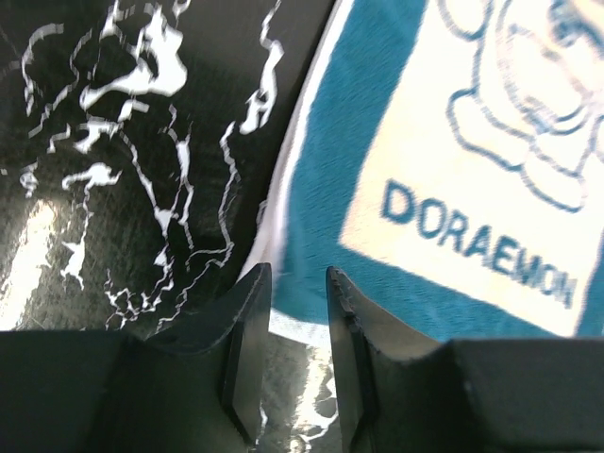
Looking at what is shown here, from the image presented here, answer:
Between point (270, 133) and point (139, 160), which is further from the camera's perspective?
point (270, 133)

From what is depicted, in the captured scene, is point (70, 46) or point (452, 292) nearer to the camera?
point (70, 46)

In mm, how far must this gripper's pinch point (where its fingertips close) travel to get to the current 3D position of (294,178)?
65

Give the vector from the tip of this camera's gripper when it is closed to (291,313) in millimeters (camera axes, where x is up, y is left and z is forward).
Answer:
(-26, 5, 50)

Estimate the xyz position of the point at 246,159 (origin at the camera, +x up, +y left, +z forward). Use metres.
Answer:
(0.037, 0.030, 0.195)

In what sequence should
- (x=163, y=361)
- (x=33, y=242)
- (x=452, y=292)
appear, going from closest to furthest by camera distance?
(x=163, y=361) < (x=33, y=242) < (x=452, y=292)

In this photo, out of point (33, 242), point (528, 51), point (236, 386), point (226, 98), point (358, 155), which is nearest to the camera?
point (236, 386)

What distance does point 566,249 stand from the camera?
0.296m

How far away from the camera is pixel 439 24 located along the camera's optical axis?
0.770ft

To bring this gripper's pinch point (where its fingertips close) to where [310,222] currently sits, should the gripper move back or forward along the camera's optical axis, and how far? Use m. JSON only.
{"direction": "forward", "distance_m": 0.050}

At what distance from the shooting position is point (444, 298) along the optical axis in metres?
0.242

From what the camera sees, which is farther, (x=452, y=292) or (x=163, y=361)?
(x=452, y=292)

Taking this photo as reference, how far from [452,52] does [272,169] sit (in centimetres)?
14.7

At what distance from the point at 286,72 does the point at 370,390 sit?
0.185 meters

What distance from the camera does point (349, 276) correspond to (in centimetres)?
21.0

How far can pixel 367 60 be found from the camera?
0.215 metres

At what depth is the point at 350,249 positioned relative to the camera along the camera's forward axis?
210mm

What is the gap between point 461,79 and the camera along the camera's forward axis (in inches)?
9.66

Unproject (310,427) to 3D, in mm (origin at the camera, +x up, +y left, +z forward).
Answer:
(-117, -4, 218)

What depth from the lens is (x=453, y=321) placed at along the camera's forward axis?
0.807 feet

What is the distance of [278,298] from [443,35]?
7.75 inches

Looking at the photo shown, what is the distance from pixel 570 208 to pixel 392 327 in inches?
11.45

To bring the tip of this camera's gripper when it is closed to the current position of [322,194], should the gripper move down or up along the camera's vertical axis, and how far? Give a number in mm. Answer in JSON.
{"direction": "up", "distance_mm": 39}

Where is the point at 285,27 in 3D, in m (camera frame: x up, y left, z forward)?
(0.111, 0.010, 0.201)

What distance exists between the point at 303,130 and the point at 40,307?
5.85 inches

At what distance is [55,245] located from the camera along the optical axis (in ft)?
0.525

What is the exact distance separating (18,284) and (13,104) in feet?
0.248
